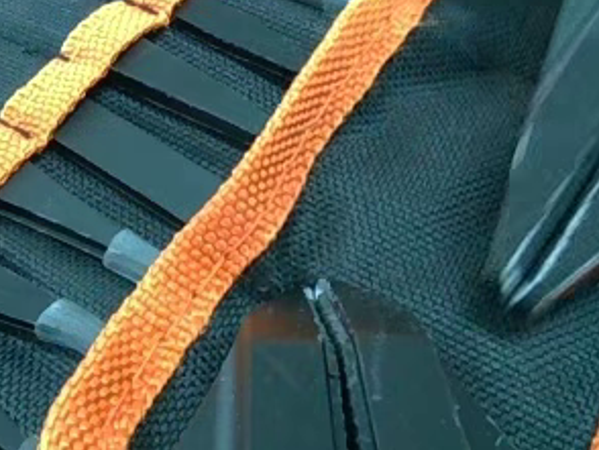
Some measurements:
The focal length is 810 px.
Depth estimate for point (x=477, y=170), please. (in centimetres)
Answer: It's 11.5 centimetres away.
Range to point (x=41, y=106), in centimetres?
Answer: About 12.2 centimetres.
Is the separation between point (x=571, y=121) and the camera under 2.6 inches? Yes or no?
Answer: no
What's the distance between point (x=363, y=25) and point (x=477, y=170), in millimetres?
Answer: About 28 millimetres apart.
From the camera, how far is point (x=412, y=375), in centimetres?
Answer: About 7.5 centimetres.
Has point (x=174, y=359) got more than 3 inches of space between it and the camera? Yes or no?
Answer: yes
